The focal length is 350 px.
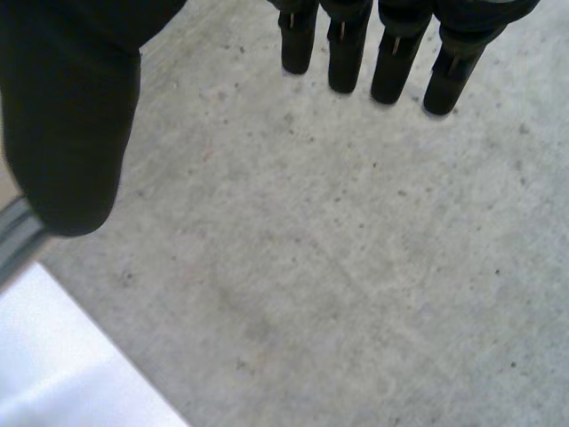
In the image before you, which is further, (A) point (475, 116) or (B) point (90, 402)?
(A) point (475, 116)

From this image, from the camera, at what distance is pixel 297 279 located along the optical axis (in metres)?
0.502

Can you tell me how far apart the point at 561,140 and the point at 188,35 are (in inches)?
23.27

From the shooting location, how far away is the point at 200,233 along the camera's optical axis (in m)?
0.505

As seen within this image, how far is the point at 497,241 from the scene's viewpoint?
1.688 ft

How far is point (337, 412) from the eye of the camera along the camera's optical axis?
488 millimetres

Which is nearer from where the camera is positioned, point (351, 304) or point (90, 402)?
point (90, 402)

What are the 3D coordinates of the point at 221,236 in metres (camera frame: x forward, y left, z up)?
(0.505, 0.086, -0.037)

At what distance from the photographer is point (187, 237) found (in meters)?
0.504

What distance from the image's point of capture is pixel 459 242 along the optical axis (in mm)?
513

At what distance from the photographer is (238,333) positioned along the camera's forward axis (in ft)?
1.622

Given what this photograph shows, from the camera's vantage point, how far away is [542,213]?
520 mm

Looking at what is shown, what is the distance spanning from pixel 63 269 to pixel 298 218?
13.52 inches

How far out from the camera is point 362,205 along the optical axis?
0.514m

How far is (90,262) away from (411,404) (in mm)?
498

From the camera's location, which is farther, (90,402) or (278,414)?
(278,414)

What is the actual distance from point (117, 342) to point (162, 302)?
0.268ft

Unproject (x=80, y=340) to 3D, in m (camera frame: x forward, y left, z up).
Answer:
(0.431, 0.250, -0.161)

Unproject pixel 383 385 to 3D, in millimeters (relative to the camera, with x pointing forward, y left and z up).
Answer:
(493, -145, -248)

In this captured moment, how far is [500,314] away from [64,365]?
56.9 centimetres

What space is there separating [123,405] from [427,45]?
2.120 ft
